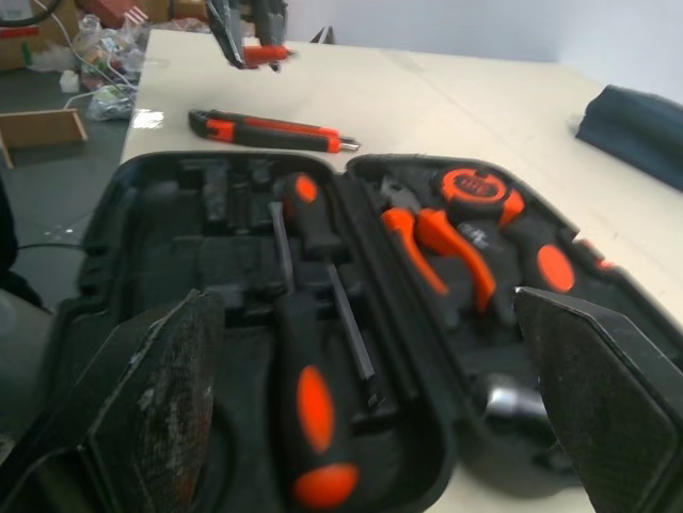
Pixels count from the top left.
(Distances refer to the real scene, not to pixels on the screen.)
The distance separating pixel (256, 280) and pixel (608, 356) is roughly 16.9cm.
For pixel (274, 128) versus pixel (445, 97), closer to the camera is pixel (274, 128).
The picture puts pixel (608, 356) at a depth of 6.6cm.
